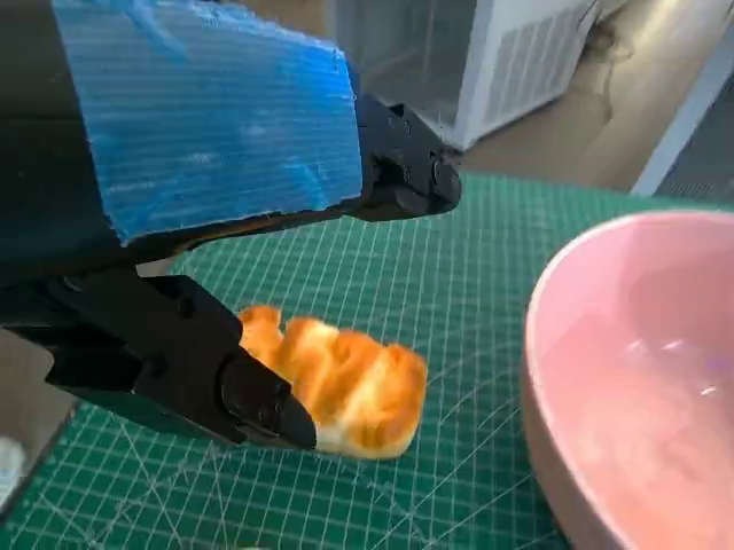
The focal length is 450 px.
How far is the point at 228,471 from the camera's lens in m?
0.226

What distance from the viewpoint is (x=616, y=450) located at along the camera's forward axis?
0.761ft

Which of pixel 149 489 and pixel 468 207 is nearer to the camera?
pixel 149 489

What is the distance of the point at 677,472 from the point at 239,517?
21.9 centimetres

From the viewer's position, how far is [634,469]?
8.91 inches

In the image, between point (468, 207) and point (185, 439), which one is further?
point (468, 207)

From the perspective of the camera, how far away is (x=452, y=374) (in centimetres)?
26.6

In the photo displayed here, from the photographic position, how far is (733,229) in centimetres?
21.4

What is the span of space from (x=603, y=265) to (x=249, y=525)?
0.691 feet

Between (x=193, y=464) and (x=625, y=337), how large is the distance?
0.803 ft

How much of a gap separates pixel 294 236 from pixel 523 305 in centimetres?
17.2

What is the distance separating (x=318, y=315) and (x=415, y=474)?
114 millimetres

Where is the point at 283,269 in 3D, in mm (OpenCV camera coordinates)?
(-58, -6, 319)

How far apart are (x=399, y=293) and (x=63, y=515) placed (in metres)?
0.217

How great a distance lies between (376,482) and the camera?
0.735 ft

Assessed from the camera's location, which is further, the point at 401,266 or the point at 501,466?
the point at 401,266

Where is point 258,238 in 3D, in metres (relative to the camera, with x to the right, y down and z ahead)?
(-0.080, -0.029, 0.338)

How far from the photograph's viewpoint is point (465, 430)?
9.57 inches

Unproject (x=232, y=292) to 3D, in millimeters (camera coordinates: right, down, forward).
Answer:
(-90, 10, 303)

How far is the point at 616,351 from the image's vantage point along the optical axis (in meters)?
0.255

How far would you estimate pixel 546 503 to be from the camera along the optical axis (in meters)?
0.219
